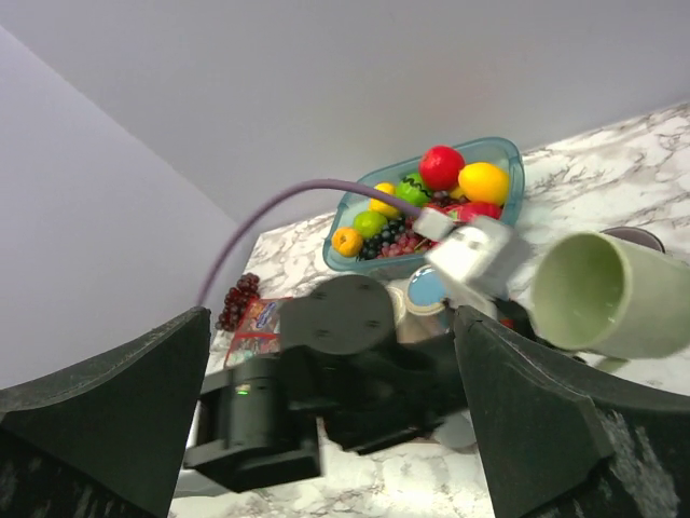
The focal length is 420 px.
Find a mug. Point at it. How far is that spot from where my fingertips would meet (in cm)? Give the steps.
Where the fingertips would meet: at (330, 317), depth ≈ 14.9 cm
Mug: at (609, 297), depth ≈ 34.5 cm
Forward = object depth - fingertip depth = 34.5 - 14.9 = 19.6 cm
Right of the fingertips ≈ 22.1 cm
Down from the fingertips ≈ 1.0 cm
Total distance = √(forward² + right² + down²) = √(19.6² + 22.1² + 1.0²) = 29.6 cm
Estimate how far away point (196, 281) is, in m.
1.05
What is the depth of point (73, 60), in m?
0.86
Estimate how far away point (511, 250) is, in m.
0.24
